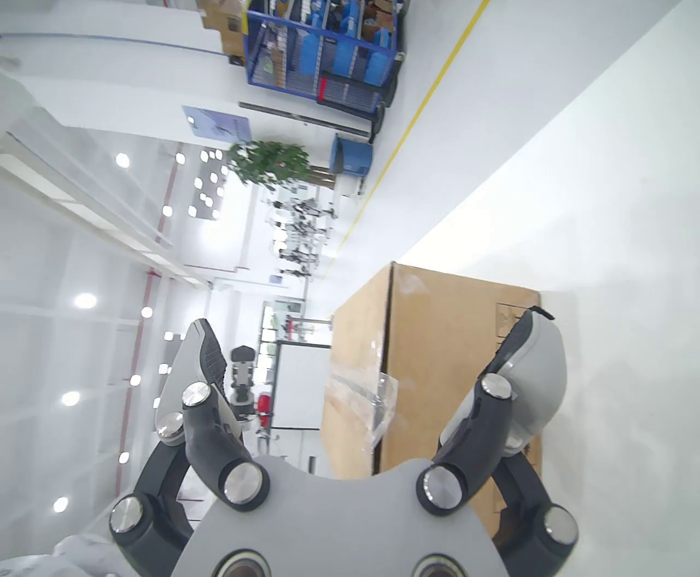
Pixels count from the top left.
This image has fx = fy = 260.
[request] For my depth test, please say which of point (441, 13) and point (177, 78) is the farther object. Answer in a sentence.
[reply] Point (177, 78) is deeper.
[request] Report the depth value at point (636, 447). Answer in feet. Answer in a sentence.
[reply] It's roughly 0.6 feet from the lens.
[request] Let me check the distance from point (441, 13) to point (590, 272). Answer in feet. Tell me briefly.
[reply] 10.1 feet
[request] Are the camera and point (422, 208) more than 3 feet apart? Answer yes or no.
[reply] Yes
